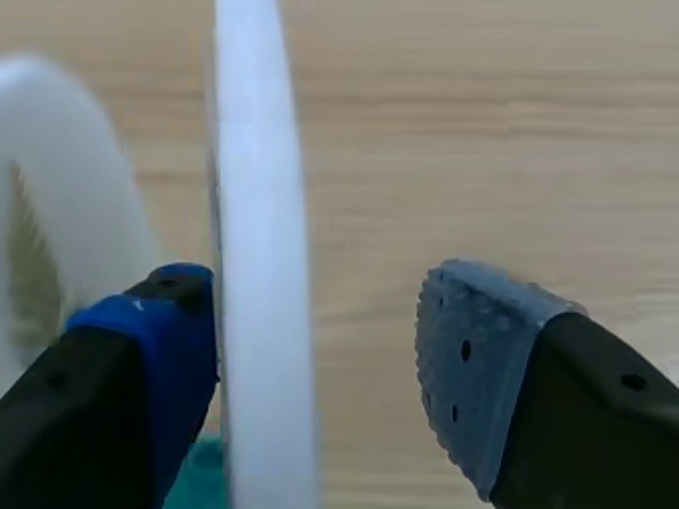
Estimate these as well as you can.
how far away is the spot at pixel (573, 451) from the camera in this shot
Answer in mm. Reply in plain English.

107 mm.

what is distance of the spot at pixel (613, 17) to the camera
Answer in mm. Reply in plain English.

Approximately 321 mm.

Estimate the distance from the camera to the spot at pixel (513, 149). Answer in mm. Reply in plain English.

The camera is 269 mm from the spot at pixel (513, 149).

